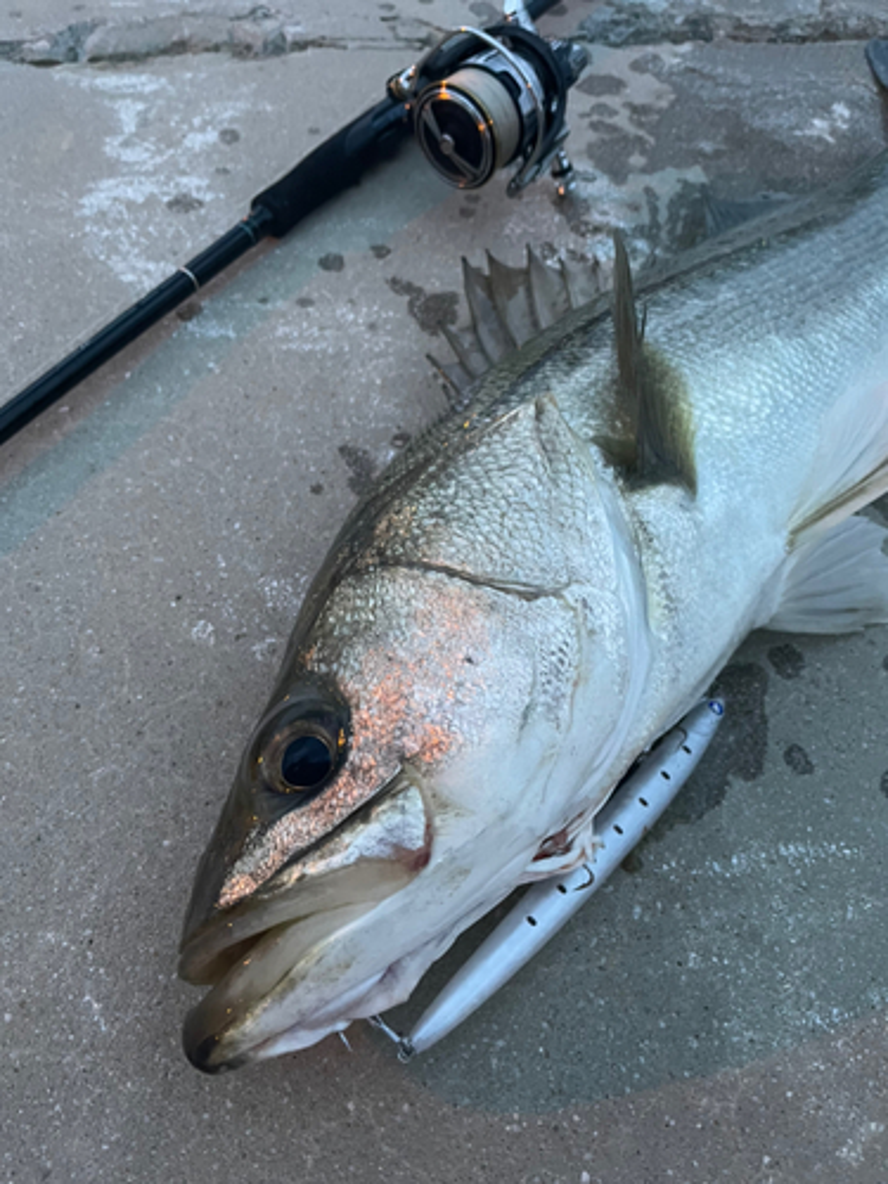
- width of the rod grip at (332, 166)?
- Around 2cm across.
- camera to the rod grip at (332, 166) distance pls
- 45cm or so.
